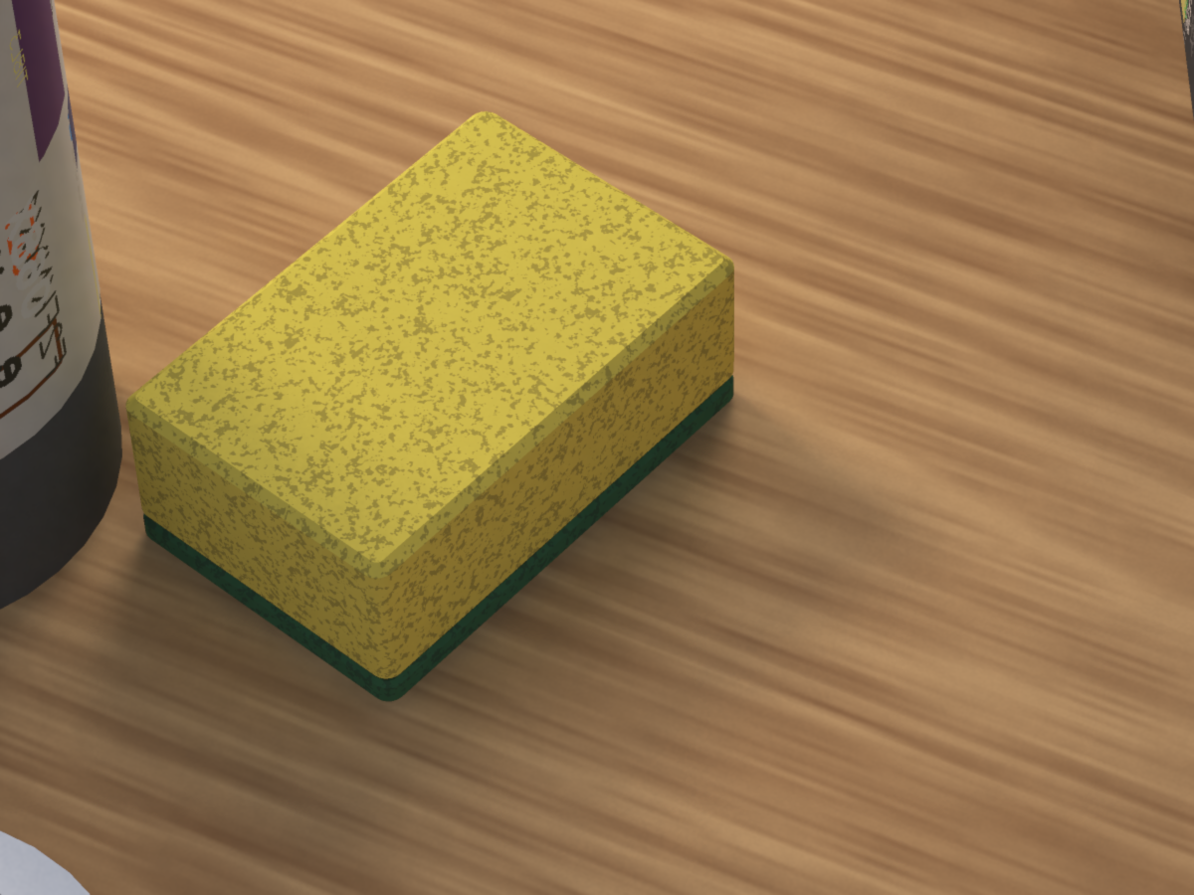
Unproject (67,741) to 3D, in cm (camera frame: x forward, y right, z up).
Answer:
(81.6, -9.8, -5.4)

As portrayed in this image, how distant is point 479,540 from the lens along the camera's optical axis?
81.2 centimetres

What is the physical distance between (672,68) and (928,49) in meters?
0.054

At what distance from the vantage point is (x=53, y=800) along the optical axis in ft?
2.649

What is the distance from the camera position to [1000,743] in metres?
0.811

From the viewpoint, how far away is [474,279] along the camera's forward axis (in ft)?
2.739

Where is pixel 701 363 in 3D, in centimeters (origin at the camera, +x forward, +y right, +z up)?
(84.7, 2.0, 1.6)

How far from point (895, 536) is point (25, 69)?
195 mm

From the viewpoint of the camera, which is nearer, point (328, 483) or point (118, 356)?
point (328, 483)

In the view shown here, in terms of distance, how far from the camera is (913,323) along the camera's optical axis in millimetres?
878

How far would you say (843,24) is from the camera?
93.3cm

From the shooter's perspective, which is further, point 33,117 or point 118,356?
point 118,356

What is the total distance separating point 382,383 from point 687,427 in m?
0.069

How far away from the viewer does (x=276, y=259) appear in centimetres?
89.3

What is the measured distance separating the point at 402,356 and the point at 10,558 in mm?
83

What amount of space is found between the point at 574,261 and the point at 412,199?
0.035m

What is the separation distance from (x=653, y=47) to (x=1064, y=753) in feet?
0.653

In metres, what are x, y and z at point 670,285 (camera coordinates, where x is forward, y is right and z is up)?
(0.833, 0.014, 0.030)

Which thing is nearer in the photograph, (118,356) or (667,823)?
(667,823)

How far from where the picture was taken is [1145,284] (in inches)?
34.79

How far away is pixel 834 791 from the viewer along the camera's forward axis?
0.805 metres
